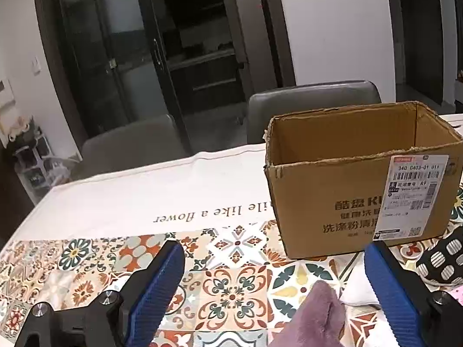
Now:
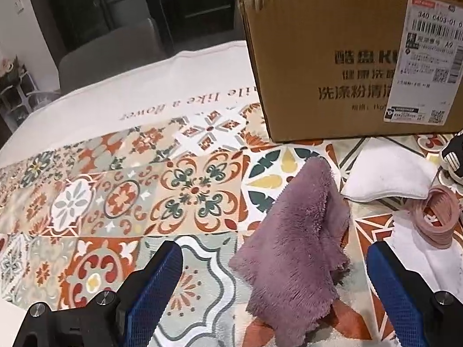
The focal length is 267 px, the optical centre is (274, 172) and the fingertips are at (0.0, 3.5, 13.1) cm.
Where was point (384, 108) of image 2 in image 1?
[372, 233]
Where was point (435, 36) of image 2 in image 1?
[412, 180]
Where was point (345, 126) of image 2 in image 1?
[344, 246]
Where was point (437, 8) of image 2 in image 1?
[414, 161]
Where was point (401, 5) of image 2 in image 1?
[385, 165]
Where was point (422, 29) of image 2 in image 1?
[401, 177]
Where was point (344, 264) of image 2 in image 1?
out of view
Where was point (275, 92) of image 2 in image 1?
[290, 229]
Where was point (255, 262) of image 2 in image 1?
out of view
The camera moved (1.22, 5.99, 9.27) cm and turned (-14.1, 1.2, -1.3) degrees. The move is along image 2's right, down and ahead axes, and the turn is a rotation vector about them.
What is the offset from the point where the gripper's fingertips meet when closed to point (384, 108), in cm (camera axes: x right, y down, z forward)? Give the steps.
Match in image 1: (372, 233)
Lens distortion: too large to triangulate
Depth by eye ≈ 23.1 cm
Right of the camera ≈ 10.3 cm
Down from the camera ≈ -6.1 cm
From the fingertips = (right, down, depth) − fingertips = (10.3, -6.1, 23.1) − (0.0, 3.5, 13.1) = (10.3, -9.6, 10.0) cm
Is that point where the fingertips would close? no
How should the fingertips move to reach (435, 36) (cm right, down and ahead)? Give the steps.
Match in image 1: (412, 180)
Lens distortion: too large to triangulate
Depth by eye ≈ 17.1 cm
Right of the camera ≈ 13.4 cm
Down from the camera ≈ -11.4 cm
From the fingertips = (right, down, depth) − fingertips = (13.4, -11.4, 17.1) − (0.0, 3.5, 13.1) = (13.4, -14.9, 4.0) cm
Is that point where the fingertips would close? no
